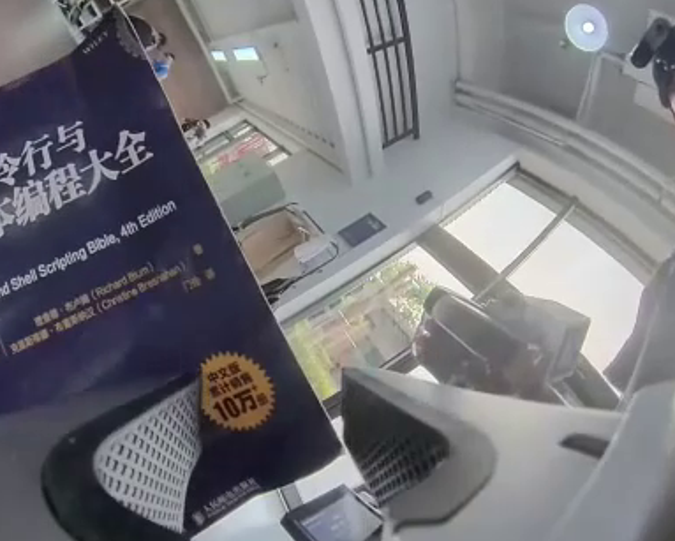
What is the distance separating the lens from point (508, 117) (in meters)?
3.223

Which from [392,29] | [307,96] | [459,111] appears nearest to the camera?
[392,29]

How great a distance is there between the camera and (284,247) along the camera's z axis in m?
2.780

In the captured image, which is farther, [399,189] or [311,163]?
[311,163]

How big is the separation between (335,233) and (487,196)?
2.115 metres

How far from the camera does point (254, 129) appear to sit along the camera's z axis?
4974 millimetres

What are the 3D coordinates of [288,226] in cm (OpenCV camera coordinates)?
(-50.5, -45.8, 271.8)

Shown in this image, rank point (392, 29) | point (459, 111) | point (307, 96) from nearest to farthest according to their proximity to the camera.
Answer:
1. point (392, 29)
2. point (307, 96)
3. point (459, 111)

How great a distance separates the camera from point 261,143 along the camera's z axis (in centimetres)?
471.1

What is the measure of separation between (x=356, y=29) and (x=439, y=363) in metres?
2.949

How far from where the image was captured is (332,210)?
10.345ft

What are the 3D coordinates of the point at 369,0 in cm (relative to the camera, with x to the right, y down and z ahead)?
(52.4, -283.3, 208.6)

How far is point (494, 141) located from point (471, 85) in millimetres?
995

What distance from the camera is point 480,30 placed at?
9.693 feet

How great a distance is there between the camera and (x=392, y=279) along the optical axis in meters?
2.997

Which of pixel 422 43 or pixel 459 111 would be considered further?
pixel 459 111

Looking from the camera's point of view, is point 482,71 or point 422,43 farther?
point 482,71

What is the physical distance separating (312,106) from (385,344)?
326.3 cm

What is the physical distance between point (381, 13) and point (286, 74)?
1701 mm

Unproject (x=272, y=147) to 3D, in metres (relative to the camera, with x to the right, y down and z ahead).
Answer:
(-1.177, -2.360, 4.631)

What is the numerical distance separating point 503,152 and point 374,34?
222.2 centimetres

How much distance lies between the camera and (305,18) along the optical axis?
72.26 inches

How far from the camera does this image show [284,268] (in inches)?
106.98
